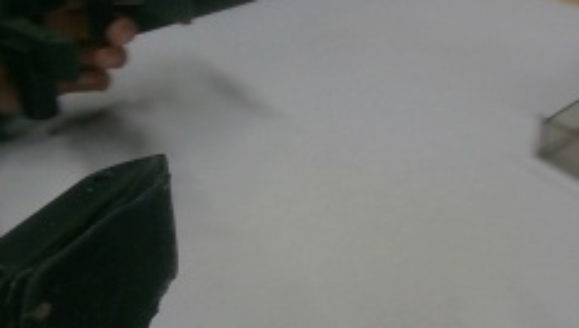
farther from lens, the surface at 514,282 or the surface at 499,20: The surface at 499,20
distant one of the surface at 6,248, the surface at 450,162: The surface at 450,162
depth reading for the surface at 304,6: 59 cm
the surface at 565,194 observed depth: 28 cm
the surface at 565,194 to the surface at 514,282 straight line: 7 cm
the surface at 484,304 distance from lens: 23 cm
